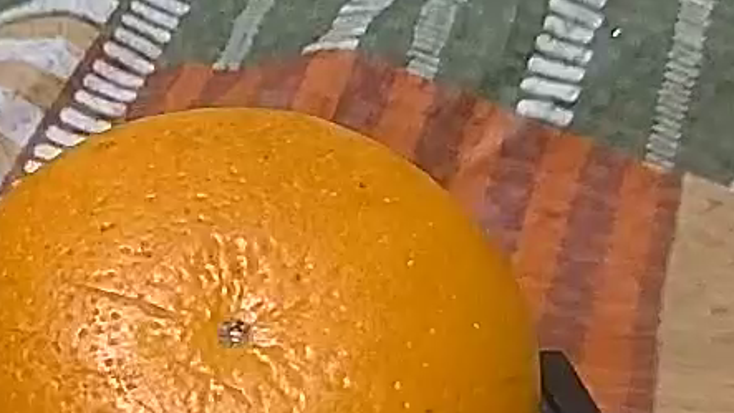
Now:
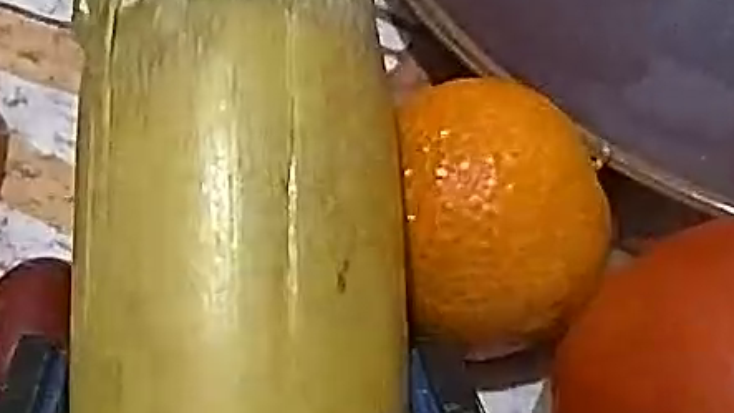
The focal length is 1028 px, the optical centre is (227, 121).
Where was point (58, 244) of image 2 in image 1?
out of view
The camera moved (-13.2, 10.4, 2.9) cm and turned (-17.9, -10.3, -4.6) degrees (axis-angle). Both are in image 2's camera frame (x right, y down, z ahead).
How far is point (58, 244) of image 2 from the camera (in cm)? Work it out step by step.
Same point in image 1: out of view, so can't triangulate
Estimated depth ≈ 16.3 cm
